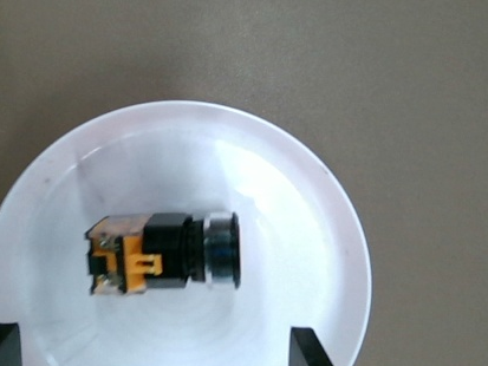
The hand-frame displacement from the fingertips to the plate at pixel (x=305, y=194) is 68 mm right, 42 mm up and 64 mm forward.
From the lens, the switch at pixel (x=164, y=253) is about 195 mm away.
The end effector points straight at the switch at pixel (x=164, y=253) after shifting 1 mm right and 21 mm up.
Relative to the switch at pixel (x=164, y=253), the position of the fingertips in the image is lower.
